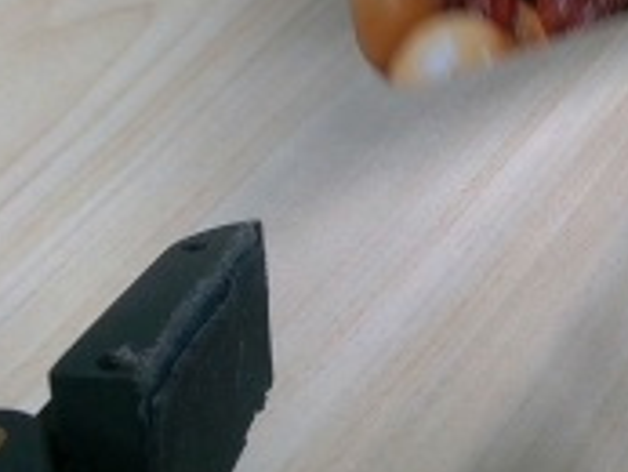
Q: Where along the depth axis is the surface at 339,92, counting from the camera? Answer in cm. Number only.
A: 17
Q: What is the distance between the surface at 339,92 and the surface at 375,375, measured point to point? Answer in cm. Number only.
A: 6
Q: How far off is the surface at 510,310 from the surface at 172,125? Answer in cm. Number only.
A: 8
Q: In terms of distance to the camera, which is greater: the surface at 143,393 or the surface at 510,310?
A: surface at 510,310
